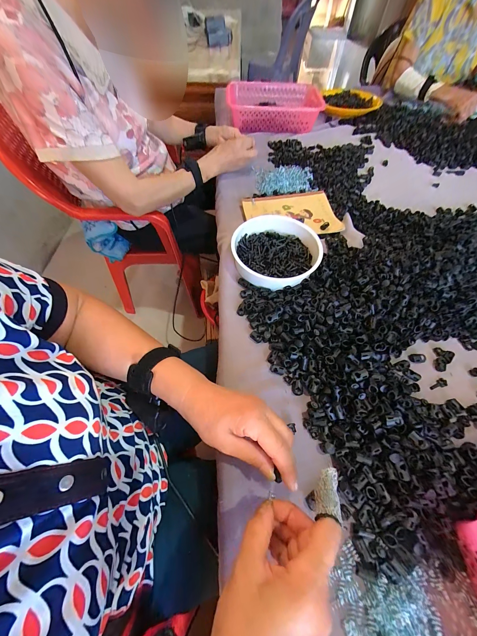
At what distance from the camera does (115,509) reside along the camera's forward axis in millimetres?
232

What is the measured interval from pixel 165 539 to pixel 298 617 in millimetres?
258

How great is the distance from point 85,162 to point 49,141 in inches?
2.81

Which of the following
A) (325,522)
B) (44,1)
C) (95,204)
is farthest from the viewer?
(95,204)

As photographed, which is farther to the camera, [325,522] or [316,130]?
[316,130]

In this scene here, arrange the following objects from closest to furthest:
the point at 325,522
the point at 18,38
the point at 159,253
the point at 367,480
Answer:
the point at 325,522 < the point at 367,480 < the point at 18,38 < the point at 159,253

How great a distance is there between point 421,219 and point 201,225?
540mm

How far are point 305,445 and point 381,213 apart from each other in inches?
20.63

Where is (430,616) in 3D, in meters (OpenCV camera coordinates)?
(0.189, 0.293, 0.231)

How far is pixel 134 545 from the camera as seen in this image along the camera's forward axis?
0.25 meters

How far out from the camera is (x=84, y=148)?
1.474ft

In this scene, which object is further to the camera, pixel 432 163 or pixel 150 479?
pixel 432 163

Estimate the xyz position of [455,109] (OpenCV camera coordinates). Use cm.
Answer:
(76.3, -73.2, 82.8)

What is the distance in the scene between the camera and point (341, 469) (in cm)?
28.7

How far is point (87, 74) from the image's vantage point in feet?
1.44

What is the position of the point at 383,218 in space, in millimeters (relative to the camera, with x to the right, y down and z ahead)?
(328, -224, 532)

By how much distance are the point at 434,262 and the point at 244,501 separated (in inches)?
18.58

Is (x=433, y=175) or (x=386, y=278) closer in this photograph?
(x=386, y=278)

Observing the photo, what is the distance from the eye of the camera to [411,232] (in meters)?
0.48

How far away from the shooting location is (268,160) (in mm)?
676

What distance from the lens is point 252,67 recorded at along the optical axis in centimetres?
147.8

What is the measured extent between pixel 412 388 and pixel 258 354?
23.1cm

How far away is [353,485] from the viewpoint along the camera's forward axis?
0.27 m
